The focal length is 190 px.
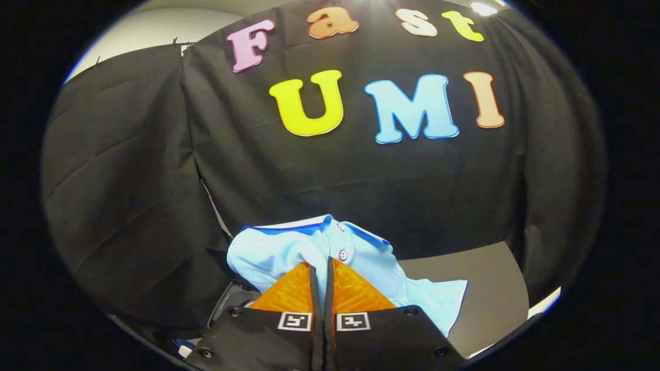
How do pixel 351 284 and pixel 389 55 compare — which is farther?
pixel 389 55

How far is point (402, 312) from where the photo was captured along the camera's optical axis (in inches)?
2.52

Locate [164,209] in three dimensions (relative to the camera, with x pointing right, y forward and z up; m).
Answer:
(-0.793, 0.676, -0.137)

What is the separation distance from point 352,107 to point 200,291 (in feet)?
4.37

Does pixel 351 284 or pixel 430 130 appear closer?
pixel 351 284

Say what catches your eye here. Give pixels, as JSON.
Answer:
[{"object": "light blue polo shirt", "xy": [273, 253]}]

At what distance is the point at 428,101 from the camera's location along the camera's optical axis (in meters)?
0.65

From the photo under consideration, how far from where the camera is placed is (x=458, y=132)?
0.67 m

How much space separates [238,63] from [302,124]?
50.5cm

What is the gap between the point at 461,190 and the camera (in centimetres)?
77.0

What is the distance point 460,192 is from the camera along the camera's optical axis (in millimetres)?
773

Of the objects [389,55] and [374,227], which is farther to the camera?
[374,227]

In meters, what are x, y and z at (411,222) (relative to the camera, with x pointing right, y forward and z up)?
(0.406, 0.893, -0.214)

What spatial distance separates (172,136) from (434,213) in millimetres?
1379

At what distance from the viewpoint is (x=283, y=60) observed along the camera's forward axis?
0.68m

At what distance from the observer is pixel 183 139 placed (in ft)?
2.50

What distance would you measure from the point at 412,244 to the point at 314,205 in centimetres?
58.6

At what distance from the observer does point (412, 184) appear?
2.682ft
